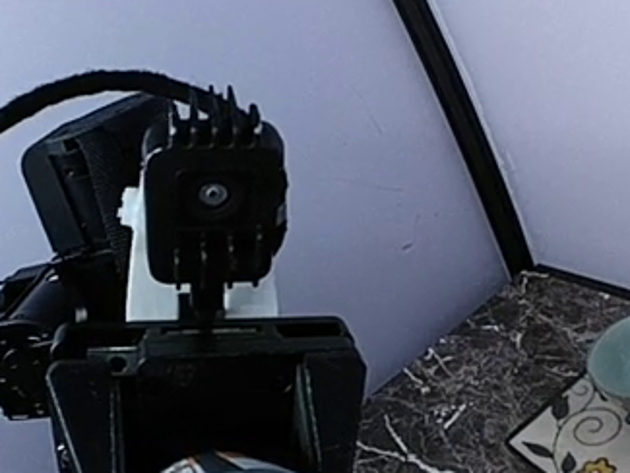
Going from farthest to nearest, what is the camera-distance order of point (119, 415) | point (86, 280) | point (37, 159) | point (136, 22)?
point (136, 22) → point (86, 280) → point (37, 159) → point (119, 415)

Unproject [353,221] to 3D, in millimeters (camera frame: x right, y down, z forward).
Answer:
(48, -18, 829)

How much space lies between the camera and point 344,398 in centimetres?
19.1

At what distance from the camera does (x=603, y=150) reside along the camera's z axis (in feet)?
2.29

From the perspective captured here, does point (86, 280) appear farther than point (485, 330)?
No

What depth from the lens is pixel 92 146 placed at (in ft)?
0.81

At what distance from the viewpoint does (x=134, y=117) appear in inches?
9.98

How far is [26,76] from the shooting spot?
0.63 meters

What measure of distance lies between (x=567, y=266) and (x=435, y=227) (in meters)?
0.19

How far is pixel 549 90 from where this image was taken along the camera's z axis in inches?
28.26

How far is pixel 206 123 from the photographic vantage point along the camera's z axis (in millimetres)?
162

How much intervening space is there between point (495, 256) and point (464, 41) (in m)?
0.32

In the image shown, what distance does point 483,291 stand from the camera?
3.087 ft

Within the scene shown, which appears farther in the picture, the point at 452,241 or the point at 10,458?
the point at 452,241

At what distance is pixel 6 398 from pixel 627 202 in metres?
0.66

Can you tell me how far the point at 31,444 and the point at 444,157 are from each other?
0.64 m

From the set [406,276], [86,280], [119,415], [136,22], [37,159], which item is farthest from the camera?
[406,276]

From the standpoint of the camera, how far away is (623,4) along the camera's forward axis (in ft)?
1.84

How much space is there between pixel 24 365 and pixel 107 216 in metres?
0.09

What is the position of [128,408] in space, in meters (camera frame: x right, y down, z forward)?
(-0.056, 0.052, 0.191)

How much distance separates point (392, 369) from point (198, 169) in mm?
763

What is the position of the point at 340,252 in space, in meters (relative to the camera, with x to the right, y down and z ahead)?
(0.031, 0.020, 0.826)

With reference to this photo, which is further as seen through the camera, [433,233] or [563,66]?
[433,233]
